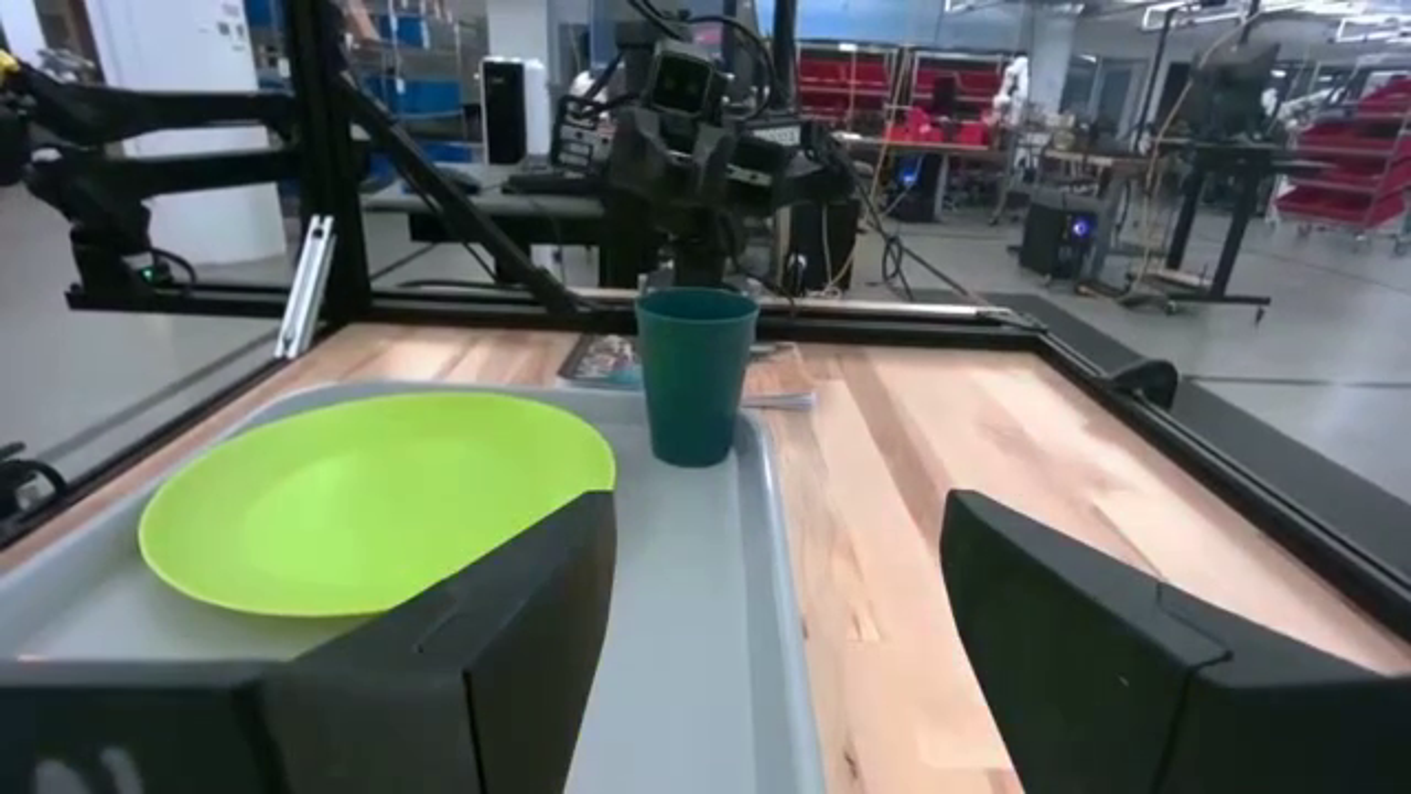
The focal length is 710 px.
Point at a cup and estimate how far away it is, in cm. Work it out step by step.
Position in the image: (688, 387)
Opposite edges: (696, 290), (696, 466)
Size in the image = 466 - 290 = 176 px
Actual size ≈ 12.3 cm
Depth = focal length · actual size / size in the image = 710 · 12.3 / 176 = 49.6 cm
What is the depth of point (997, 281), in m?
3.778
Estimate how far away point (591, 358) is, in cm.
66.9
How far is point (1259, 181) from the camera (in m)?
3.837
